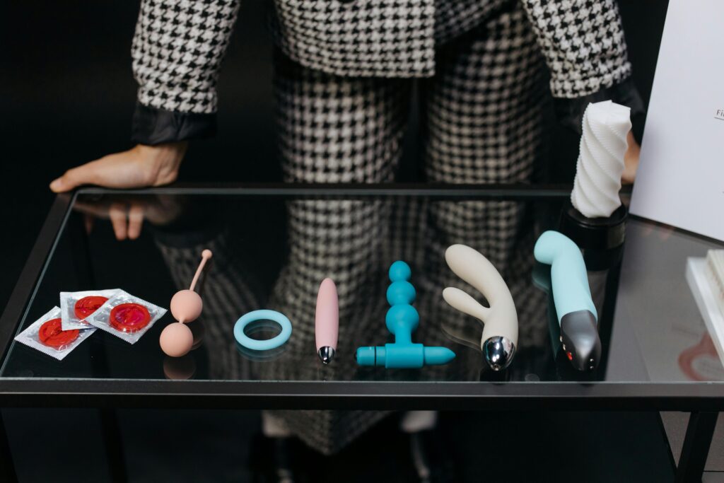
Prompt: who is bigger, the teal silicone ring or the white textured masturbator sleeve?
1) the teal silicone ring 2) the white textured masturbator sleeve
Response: 2) the white textured masturbator sleeve

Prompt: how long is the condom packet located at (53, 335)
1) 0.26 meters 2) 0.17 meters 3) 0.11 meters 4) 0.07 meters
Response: 4) 0.07 meters

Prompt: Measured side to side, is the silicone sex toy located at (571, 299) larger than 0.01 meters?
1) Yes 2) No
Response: 1) Yes

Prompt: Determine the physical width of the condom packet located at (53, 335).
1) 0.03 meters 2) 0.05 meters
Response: 2) 0.05 meters

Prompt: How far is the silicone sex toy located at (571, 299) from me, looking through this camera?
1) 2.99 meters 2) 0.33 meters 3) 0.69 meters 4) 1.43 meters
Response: 4) 1.43 meters

